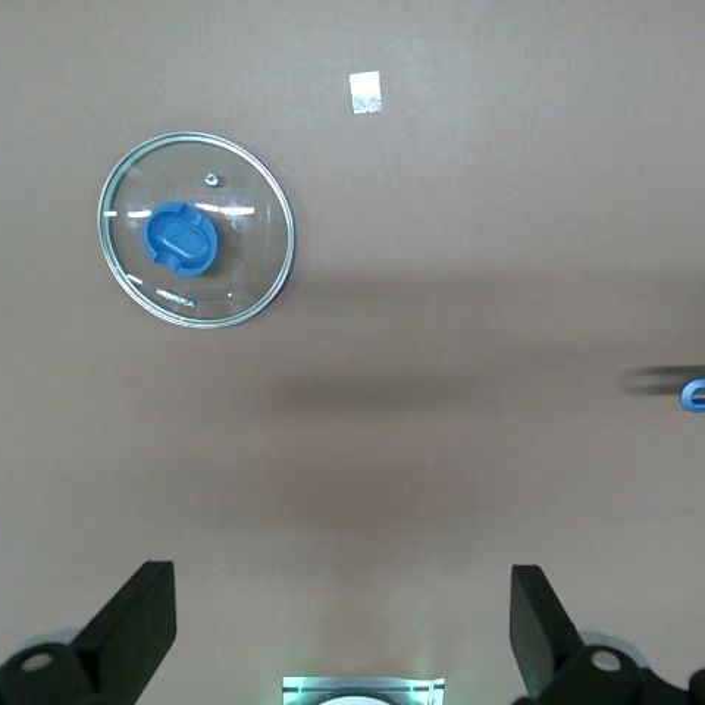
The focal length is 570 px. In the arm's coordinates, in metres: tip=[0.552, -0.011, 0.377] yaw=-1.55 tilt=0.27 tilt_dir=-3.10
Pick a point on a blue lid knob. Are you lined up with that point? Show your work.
Blue lid knob: pixel (179, 235)
Going straight down, the gripper lands at: (367, 282)
Error right in the image ≈ -0.155 m
Error up in the image ≈ 0.050 m
Image right, in the arm's axes = (cos(yaw), sin(yaw)) = (cos(-1.55), sin(-1.55)) = (0.021, -1.000)
Image up, in the arm's axes = (-sin(yaw), cos(yaw)) = (1.000, 0.021)
Move = error right × image right + error up × image up = -0.155 × (0.021, -1.000) + 0.050 × (1.000, 0.021) = (0.047, 0.156) m
New position = tip + move = (0.552, -0.011) + (0.047, 0.156) = (0.599, 0.145) m
Distance to move = √(0.047² + 0.156²) = 0.163 m
Lined up (within 0.02 m)? 0.163 ≥ 0.02, so no
